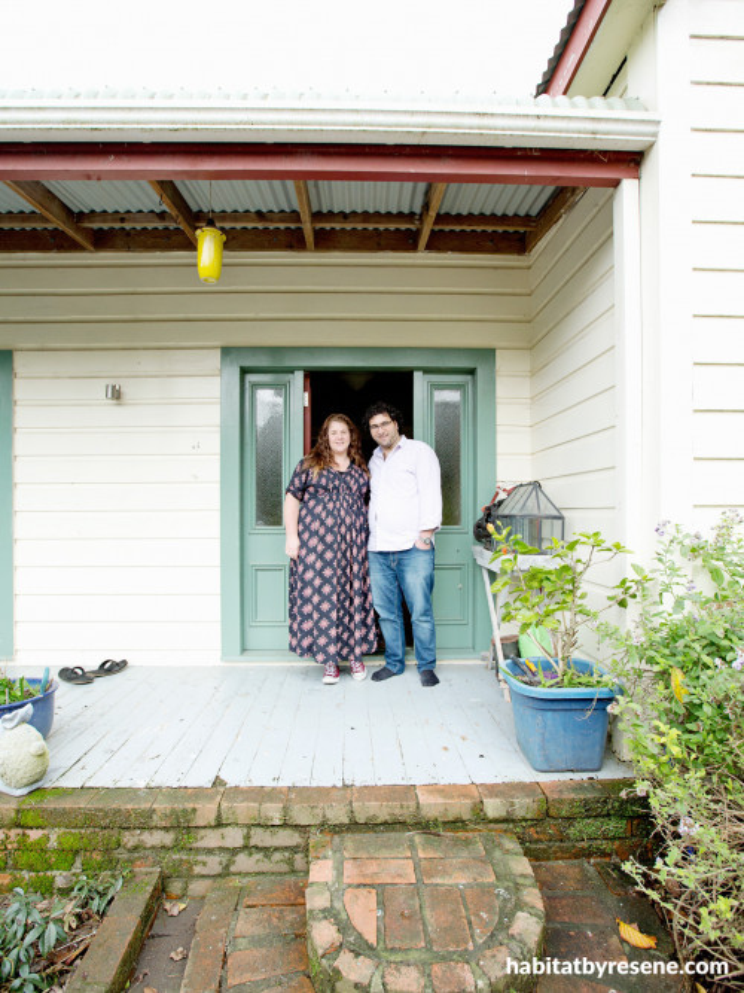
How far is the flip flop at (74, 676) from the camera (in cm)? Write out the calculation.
Edges: (58, 676), (94, 676)
Real size ≈ 21.2 cm
Apparent size = 94 − 58 = 36 px
Focal length ≈ 510 px
Distance from the camera = focal length × real size ÷ apparent size = 510 × 21.2 ÷ 36 = 300.3 cm
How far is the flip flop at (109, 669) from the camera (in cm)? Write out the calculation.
Edges: (86, 674), (127, 662)
Real size ≈ 26.0 cm
Apparent size = √((127 − 86)² + (674 − 662)²) = 43 px
Distance from the camera = focal length × real size ÷ apparent size = 510 × 26.0 ÷ 43 = 308.4 cm
